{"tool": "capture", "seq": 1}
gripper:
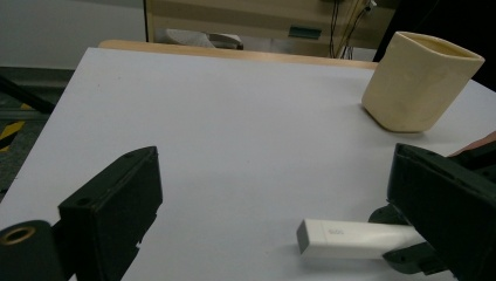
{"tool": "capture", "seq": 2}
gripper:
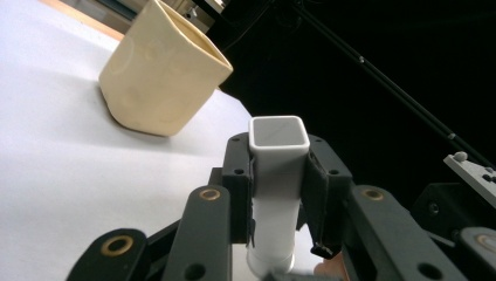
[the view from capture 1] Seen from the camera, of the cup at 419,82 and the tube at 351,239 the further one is the cup.
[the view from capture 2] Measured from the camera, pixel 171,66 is 21.8 centimeters away.
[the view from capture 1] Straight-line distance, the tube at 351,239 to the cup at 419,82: 22.3 centimeters.
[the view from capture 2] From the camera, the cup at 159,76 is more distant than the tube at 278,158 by 13.2 centimeters.
